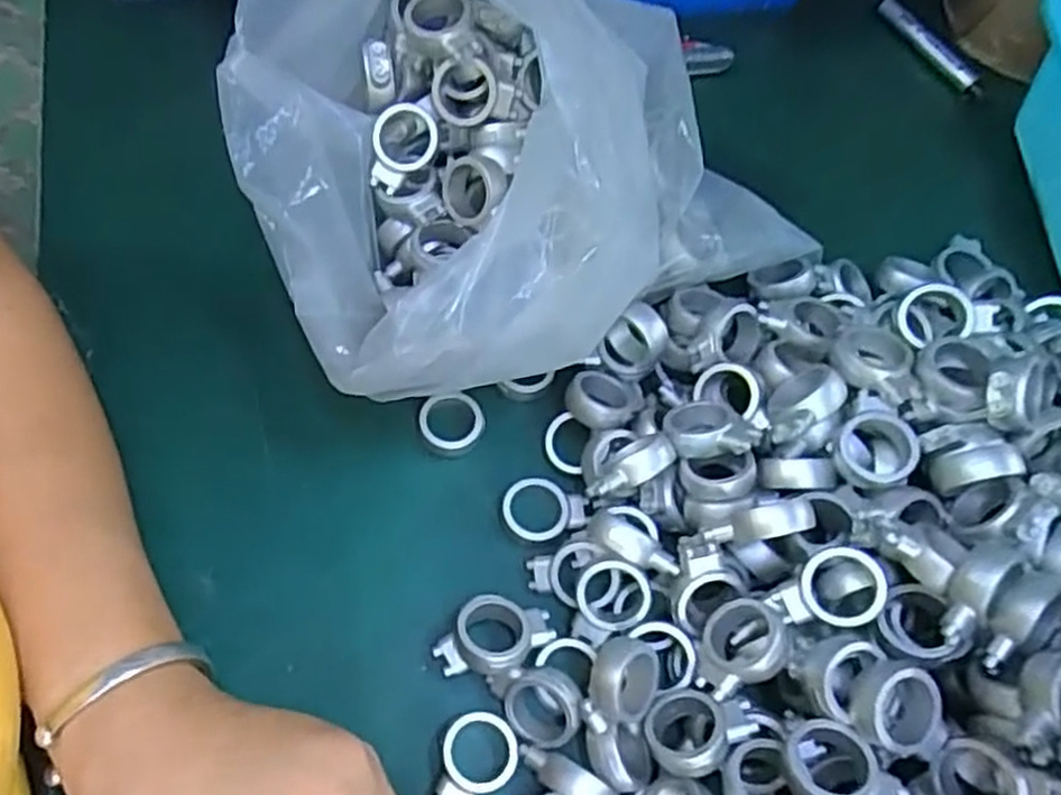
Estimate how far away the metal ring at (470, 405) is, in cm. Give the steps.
Edges: (417, 423), (485, 423)
Real size: about 2.7 cm
Size in the image = 485 - 417 = 68 px
Focal length: about 810 px
Depth = focal length * real size / size in the image = 810 * 2.7 / 68 = 32.2 cm
